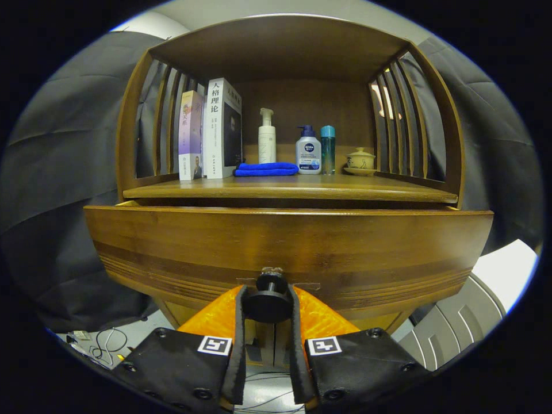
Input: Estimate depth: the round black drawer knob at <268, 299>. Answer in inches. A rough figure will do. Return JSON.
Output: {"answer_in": 5}
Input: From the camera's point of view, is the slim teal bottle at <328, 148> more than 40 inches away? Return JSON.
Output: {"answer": false}
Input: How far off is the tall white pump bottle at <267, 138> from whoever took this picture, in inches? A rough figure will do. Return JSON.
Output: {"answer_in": 17}
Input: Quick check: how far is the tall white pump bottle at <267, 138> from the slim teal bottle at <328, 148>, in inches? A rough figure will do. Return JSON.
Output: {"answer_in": 6}
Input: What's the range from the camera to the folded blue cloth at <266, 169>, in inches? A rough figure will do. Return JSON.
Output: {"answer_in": 16}
